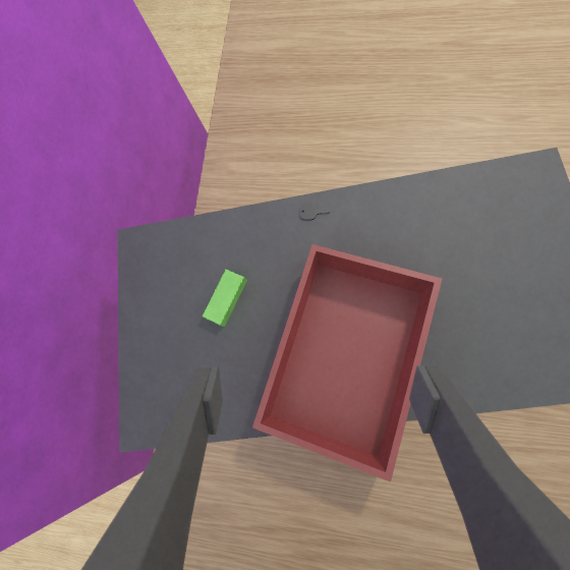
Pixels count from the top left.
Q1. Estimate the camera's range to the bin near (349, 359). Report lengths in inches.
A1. approximately 18.0 inches

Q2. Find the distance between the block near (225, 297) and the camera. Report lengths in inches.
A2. approximately 19.1 inches

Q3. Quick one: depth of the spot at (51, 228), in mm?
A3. approximately 586 millimeters

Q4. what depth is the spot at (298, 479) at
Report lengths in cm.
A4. approximately 43.8 centimeters

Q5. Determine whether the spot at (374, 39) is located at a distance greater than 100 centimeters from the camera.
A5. no

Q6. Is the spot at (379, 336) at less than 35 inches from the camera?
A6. yes

